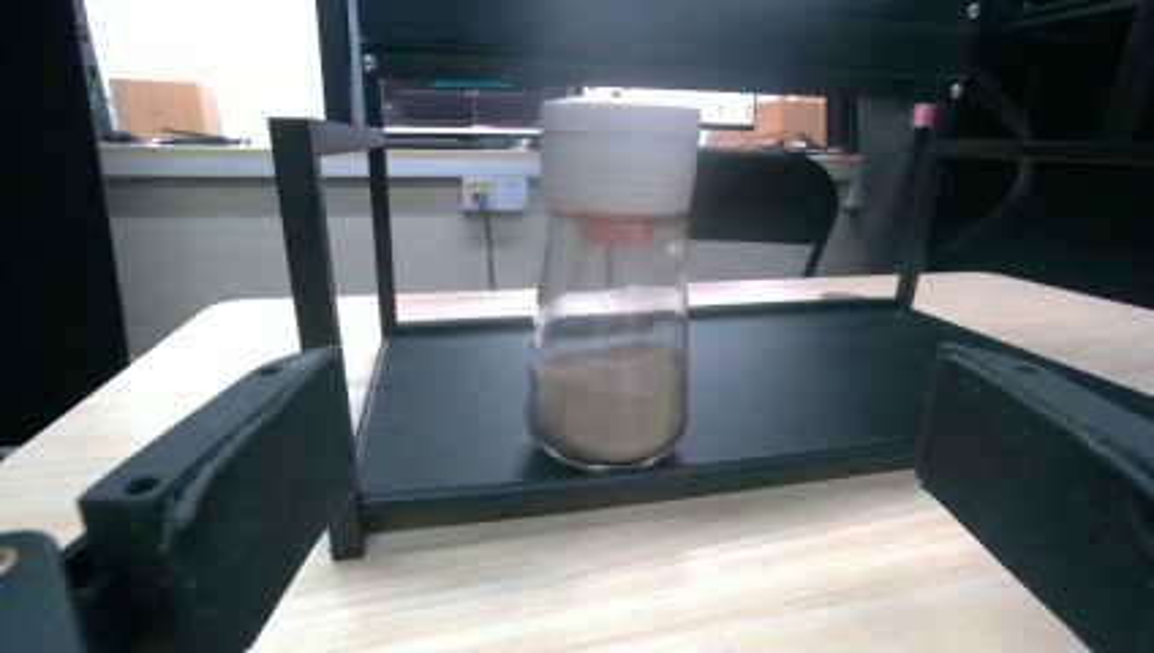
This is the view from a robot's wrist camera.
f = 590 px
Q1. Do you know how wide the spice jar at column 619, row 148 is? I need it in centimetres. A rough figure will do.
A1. To grasp the spice jar at column 619, row 148, the gripper must open about 6cm.

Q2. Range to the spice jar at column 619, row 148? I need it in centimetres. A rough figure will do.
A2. The spice jar at column 619, row 148 is at a depth of 20cm.

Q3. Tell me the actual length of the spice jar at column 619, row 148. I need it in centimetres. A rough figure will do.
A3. The real-world length of the spice jar at column 619, row 148 comes to approximately 15cm.

